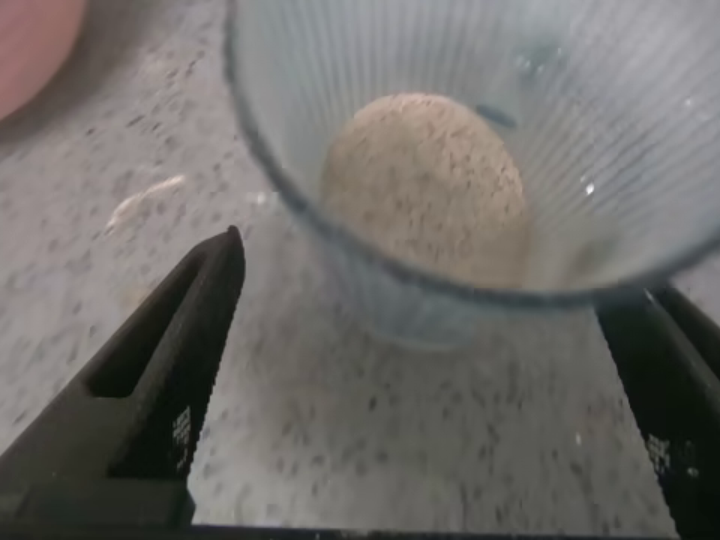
[INFO] farther one between the spot at pixel (x=459, y=467) and the spot at pixel (x=195, y=57): The spot at pixel (x=195, y=57)
[INFO] sensor-to-pale blue-green cup at (x=500, y=150) distance: 0.177 metres
[INFO] deeper object, the spot at pixel (x=128, y=53) vs the spot at pixel (x=393, y=497): The spot at pixel (x=128, y=53)
[INFO] the spot at pixel (x=257, y=347) depth: 0.165 metres
